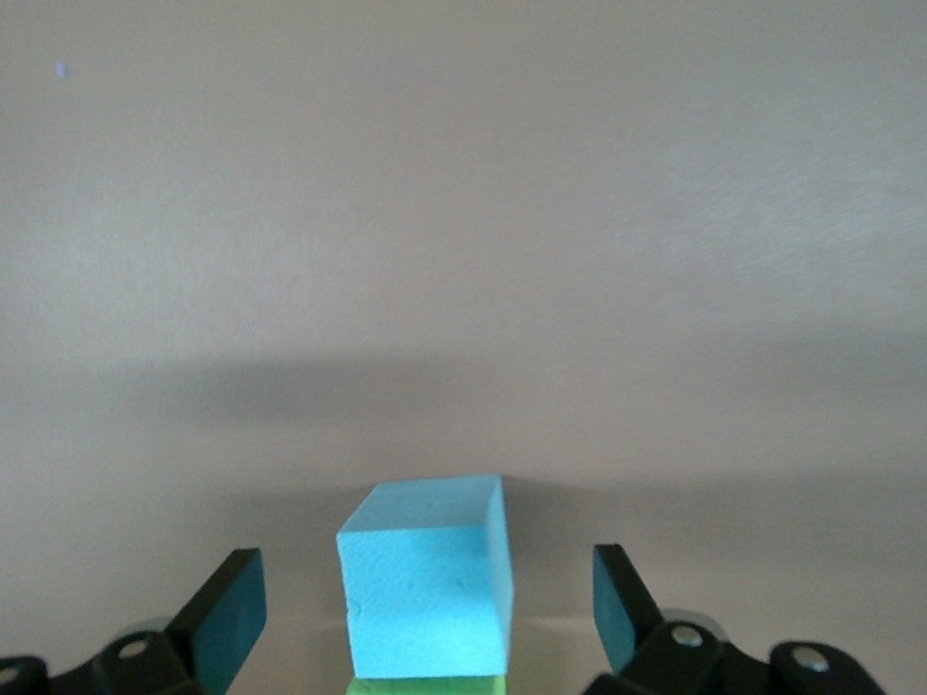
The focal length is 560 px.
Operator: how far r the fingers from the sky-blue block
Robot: approx. 4.7 centimeters
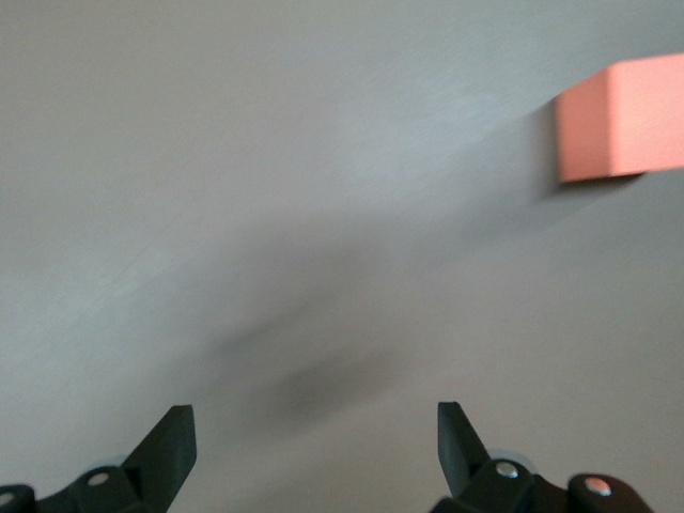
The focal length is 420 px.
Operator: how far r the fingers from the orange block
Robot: approx. 22.2 centimeters
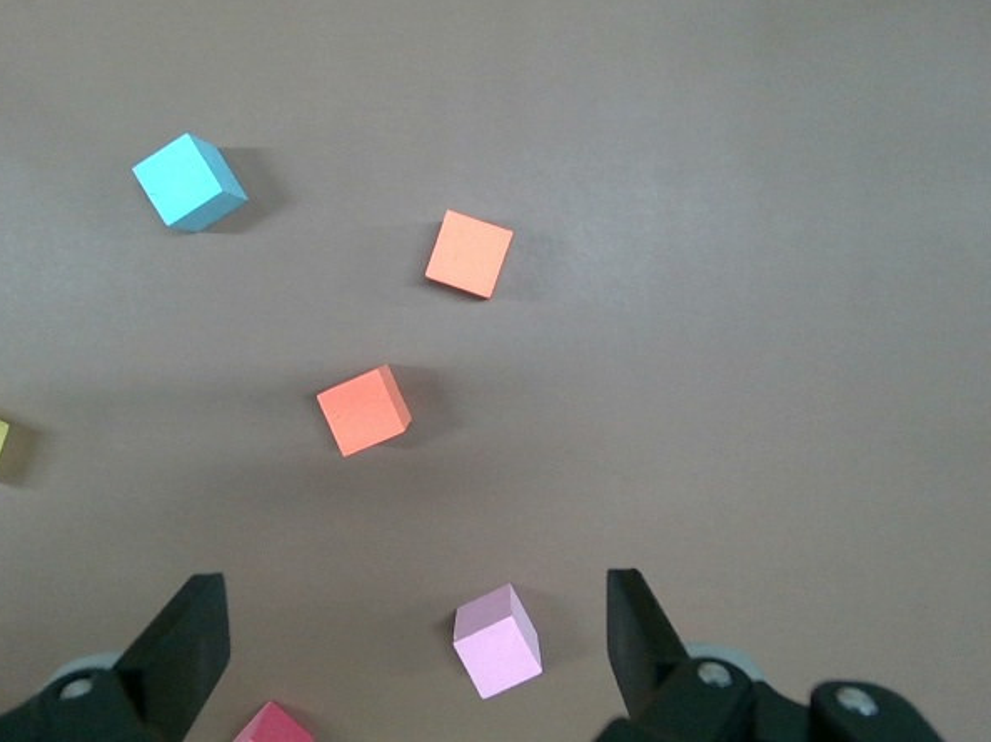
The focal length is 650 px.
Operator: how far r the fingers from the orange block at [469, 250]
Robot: approx. 40.5 centimeters
